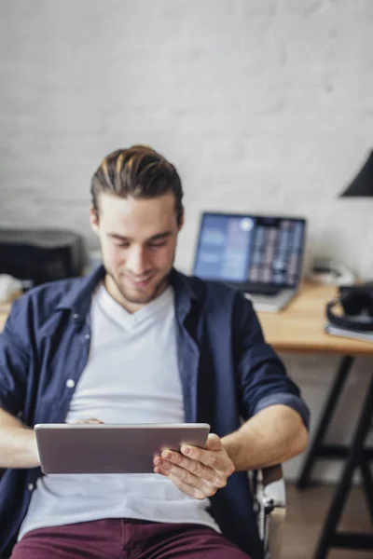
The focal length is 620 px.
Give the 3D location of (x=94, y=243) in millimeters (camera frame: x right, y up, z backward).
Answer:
(-344, 134, -2332)

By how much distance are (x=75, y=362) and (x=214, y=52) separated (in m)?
1.28

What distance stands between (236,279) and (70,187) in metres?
0.70

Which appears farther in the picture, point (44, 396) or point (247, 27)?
point (247, 27)

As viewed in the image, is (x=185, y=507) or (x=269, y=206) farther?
(x=269, y=206)

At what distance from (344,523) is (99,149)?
1.59m

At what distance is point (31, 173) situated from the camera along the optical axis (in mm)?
2275

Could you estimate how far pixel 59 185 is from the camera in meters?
2.28

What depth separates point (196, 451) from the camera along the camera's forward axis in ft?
3.32

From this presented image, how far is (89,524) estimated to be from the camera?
1202 mm

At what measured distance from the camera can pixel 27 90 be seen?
86.4 inches

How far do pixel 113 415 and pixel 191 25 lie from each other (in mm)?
1407

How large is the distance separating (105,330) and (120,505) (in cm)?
37

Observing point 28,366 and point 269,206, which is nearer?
point 28,366

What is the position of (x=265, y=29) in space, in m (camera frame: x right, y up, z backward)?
(0.27, 0.85, -2.11)

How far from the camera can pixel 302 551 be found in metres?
2.03

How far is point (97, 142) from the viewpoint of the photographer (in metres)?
2.22

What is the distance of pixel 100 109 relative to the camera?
2195mm

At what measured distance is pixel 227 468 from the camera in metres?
1.09

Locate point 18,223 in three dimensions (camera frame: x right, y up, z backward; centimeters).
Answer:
(-63, 21, -232)

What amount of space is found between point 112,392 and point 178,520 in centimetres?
29
